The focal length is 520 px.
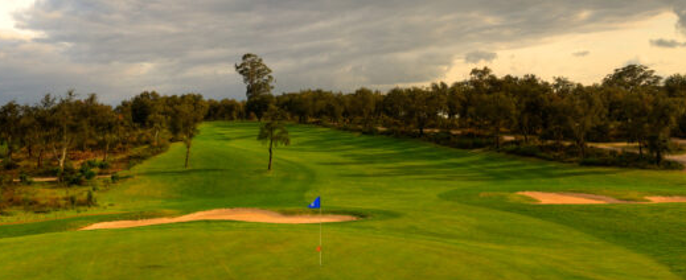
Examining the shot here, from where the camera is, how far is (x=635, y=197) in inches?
1958

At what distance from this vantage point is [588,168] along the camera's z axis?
76690mm

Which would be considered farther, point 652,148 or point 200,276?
point 652,148

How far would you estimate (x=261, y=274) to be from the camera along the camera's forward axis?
66.3 feet

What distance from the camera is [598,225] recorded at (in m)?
34.5

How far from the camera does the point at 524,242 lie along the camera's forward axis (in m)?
30.1

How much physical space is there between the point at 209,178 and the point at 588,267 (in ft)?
175

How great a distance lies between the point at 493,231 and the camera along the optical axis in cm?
3327

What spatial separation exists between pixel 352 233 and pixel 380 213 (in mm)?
9553

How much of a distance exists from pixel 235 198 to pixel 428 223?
2477 cm

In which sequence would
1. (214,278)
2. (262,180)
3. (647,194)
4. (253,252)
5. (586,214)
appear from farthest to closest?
(262,180)
(647,194)
(586,214)
(253,252)
(214,278)

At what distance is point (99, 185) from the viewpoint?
64.6 m

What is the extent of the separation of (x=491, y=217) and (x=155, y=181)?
1781 inches

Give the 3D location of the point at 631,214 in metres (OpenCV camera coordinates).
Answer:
(18.59, 4.71, 37.00)

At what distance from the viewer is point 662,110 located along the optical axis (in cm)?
7780

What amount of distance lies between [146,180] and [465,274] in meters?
56.2

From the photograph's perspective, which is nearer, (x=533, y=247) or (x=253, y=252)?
(x=253, y=252)

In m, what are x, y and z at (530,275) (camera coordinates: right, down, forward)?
(6.78, 4.93, 20.72)

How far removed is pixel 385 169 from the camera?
80739 millimetres

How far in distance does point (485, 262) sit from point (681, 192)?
39.3 meters

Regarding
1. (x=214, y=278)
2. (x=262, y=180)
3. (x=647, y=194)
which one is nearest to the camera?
(x=214, y=278)

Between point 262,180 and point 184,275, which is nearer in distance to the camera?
point 184,275

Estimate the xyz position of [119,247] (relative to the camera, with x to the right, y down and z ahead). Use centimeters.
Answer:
(-1104, 524, 2483)
